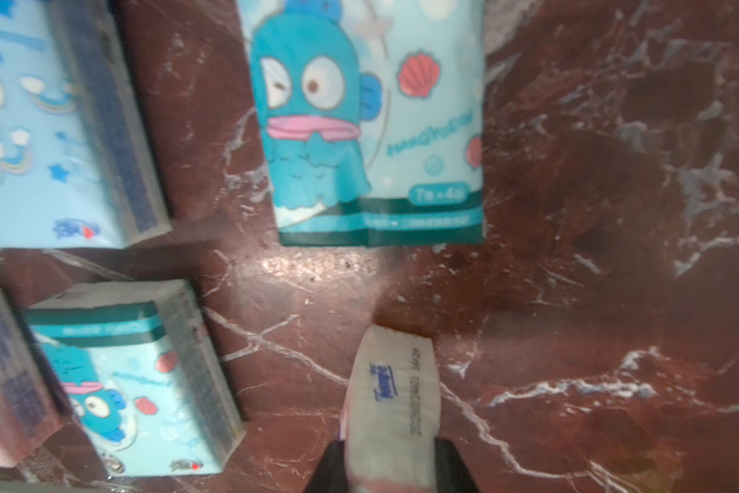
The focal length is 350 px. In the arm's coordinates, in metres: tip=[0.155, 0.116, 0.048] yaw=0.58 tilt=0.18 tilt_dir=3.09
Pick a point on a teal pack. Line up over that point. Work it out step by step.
Teal pack: at (363, 28)
Where the gripper would land: (390, 457)
Gap right in the picture ≈ -0.008 m
Gap up in the picture ≈ 0.096 m
Picture right, in the arm's axes = (cos(yaw), sin(yaw)) = (cos(0.58), sin(0.58)) = (0.836, 0.548)
Picture up, in the arm's axes = (-sin(yaw), cos(yaw)) = (-0.548, 0.836)
Move = gap right × picture right + gap up × picture up = -0.008 × (0.836, 0.548) + 0.096 × (-0.548, 0.836) = (-0.059, 0.076) m
Target = tip + move = (0.155, 0.116) + (-0.059, 0.076) = (0.096, 0.192) m
Length of the move = √((-0.059)² + 0.076²) = 0.096 m
Lined up before moving (within 0.02 m)? 0.096 ≥ 0.02, so no
